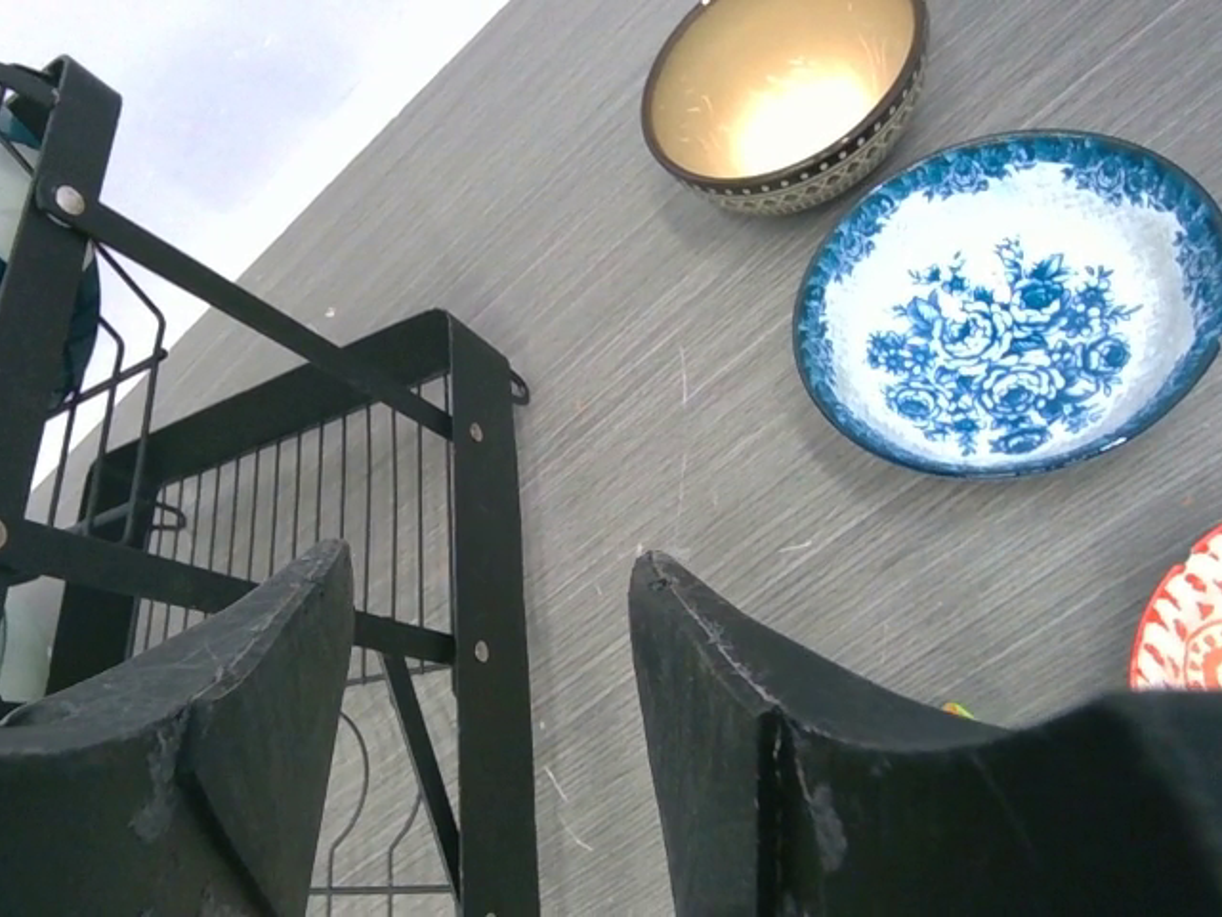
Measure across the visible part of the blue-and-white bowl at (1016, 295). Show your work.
Actual size ≈ 11.1 cm
Edge pixels: (1015, 134), (1015, 474)
Size in pixels = 474 − 134 = 340 px
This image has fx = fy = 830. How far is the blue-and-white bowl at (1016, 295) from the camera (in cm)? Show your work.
Depth = focal length × actual size ÷ size in pixels = 830 × 11.1 ÷ 340 = 27.1 cm
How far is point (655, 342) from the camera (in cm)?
38.6
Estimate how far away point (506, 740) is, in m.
0.326
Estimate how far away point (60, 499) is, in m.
0.646
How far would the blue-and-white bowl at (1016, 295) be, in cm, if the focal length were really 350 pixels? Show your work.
Depth = focal length × actual size ÷ size in pixels = 350 × 11.1 ÷ 340 = 11.4 cm
